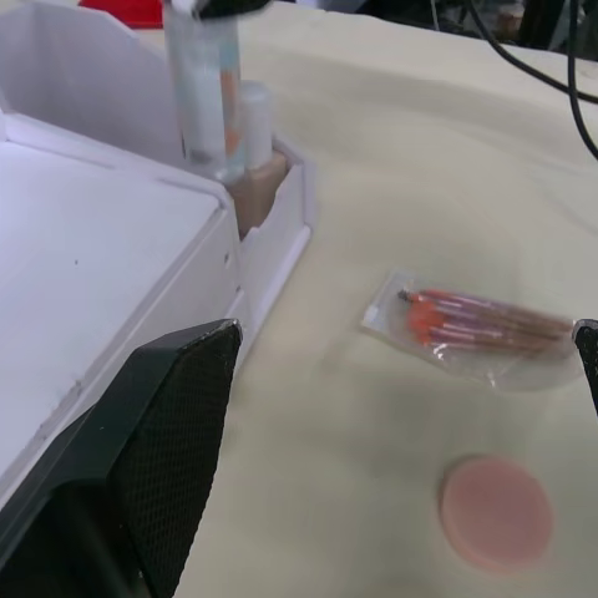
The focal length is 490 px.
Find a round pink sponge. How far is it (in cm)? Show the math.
Position in the image: (495, 507)
Endpoints: (496, 457), (496, 569)
Apparent size = 569 - 457 = 112 px
Actual size: about 5.5 cm
Depth = focal length * actual size / apparent size = 490 * 5.5 / 112 = 24.1 cm
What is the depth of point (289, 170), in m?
0.330
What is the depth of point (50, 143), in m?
0.227
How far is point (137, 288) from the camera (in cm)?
18.5
